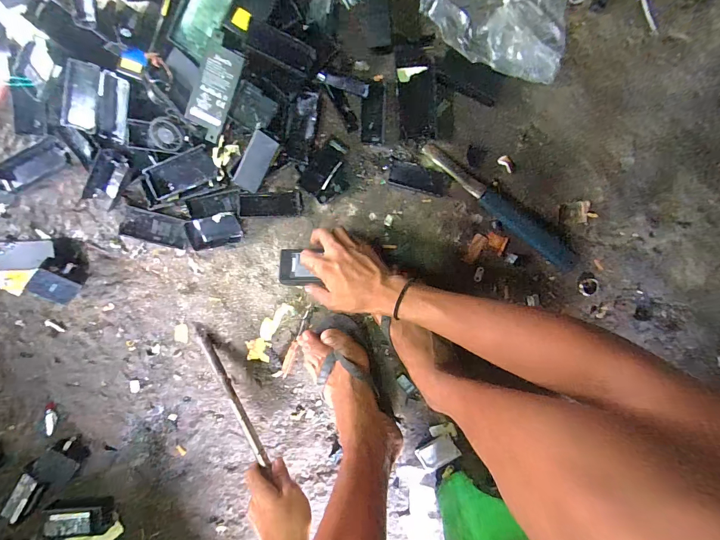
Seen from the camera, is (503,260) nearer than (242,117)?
No

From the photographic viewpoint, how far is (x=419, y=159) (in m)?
0.531

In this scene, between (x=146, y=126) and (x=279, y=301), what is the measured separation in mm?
317

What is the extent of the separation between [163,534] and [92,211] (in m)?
0.552

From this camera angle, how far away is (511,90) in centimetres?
51.4

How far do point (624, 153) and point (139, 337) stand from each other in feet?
2.705

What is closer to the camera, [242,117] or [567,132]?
[242,117]

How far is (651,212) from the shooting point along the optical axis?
1.778ft

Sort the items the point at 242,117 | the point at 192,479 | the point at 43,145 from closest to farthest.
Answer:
the point at 242,117 → the point at 43,145 → the point at 192,479

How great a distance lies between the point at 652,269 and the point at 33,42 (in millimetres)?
966

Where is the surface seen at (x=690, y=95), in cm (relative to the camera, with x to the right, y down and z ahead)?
(50.5, -26.7, 52.7)

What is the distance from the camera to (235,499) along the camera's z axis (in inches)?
23.36

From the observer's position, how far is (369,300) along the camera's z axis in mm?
432

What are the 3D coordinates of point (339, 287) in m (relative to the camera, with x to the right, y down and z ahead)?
(-0.026, 0.022, 0.436)

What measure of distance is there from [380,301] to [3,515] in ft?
2.248

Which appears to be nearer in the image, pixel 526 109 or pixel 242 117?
pixel 242 117

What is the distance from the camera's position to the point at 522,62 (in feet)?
1.598

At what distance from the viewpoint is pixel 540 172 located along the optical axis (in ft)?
1.776

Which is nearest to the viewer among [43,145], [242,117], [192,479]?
[242,117]

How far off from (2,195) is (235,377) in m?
0.450

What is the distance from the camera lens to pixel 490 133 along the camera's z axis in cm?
52.7

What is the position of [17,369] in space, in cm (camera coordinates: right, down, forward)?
(-55.5, 16.1, 55.9)

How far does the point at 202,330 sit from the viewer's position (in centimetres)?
55.4
